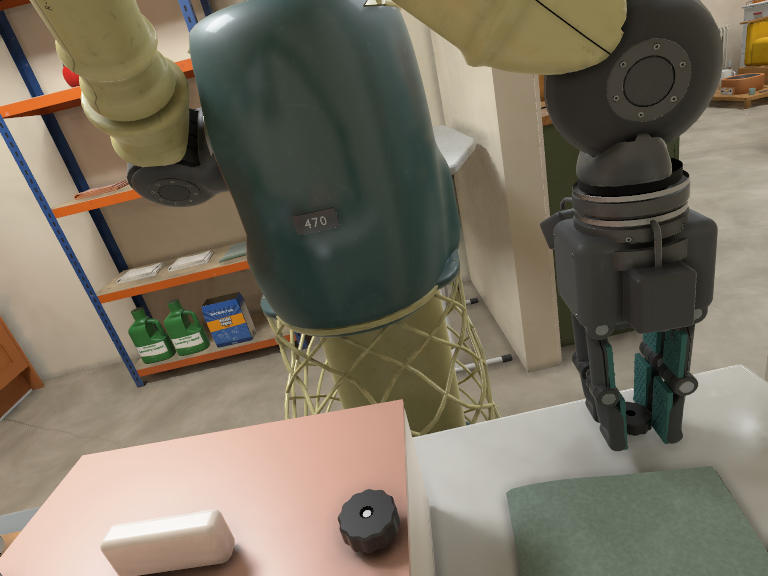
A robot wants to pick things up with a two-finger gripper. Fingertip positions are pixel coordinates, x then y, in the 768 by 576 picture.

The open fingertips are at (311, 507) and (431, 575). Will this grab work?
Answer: Yes

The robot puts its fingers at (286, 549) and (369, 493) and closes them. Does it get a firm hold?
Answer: No

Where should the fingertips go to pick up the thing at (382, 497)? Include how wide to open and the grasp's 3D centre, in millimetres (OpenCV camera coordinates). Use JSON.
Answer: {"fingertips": [[322, 551], [419, 508]], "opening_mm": 50, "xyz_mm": [-6, 116, 225]}

